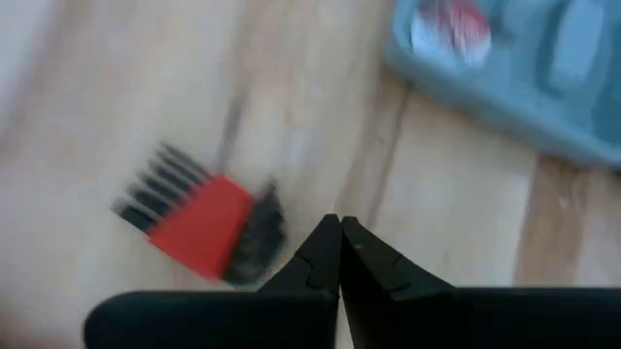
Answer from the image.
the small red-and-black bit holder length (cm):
5.8
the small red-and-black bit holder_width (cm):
3.3
